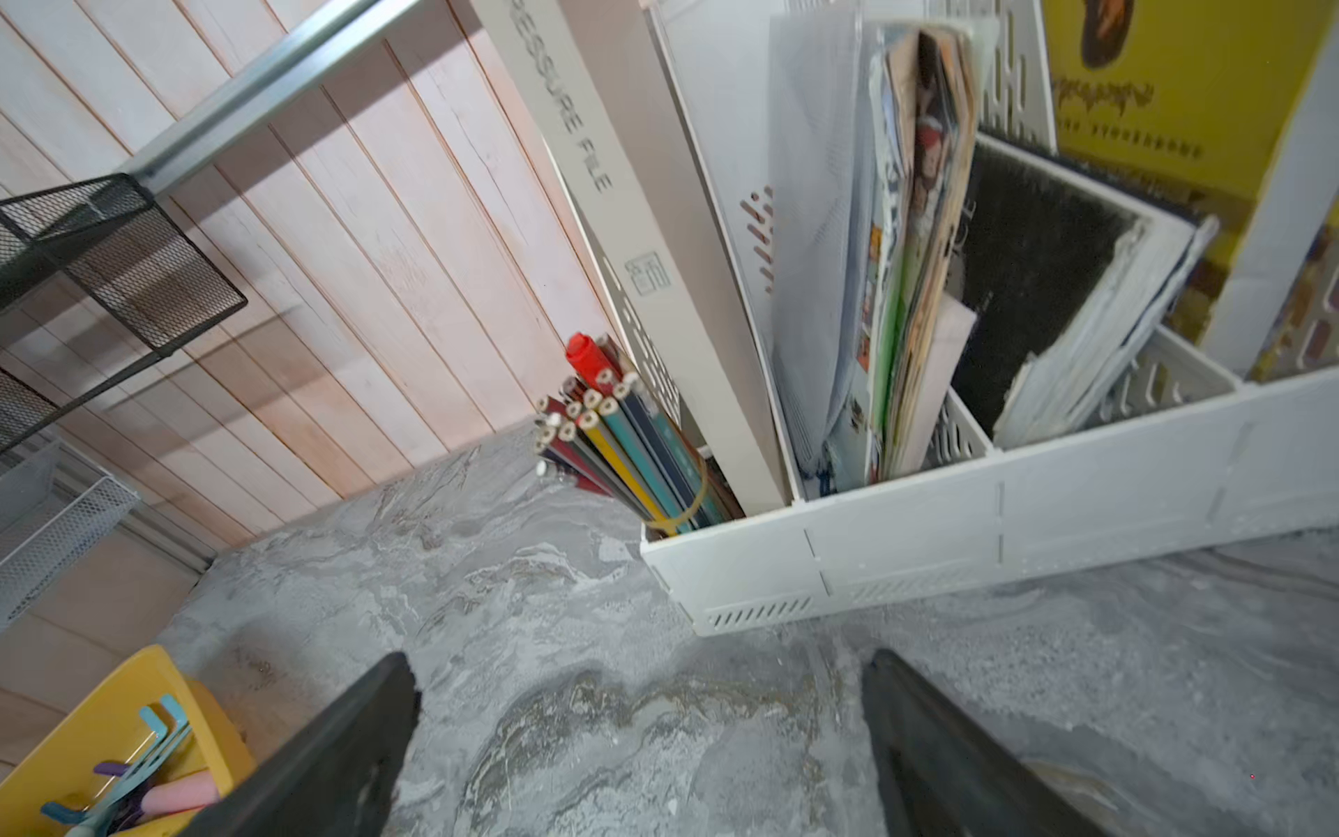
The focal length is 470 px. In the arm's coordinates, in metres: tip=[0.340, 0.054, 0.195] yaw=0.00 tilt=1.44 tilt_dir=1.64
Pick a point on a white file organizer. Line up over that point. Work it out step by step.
White file organizer: pixel (987, 513)
Spot straight below the gripper: below the picture
Error right in the picture ≈ 0.112 m
Error up in the picture ≈ 0.099 m
Picture right, in the arm's axes = (cos(yaw), sin(yaw)) = (cos(0.00), sin(0.00)) = (1.000, 0.000)
Picture up, in the arm's axes = (-sin(yaw), cos(yaw)) = (0.000, 1.000)
Move = error right × picture right + error up × picture up = 0.112 × (1.000, 0.000) + 0.099 × (0.000, 1.000) = (0.112, 0.099) m
Goal = tip + move = (0.340, 0.054) + (0.112, 0.099) = (0.452, 0.153) m
Length of the move = √(0.112² + 0.099²) = 0.149 m
Already lined up (within 0.02 m)? 0.149 ≥ 0.02, so no
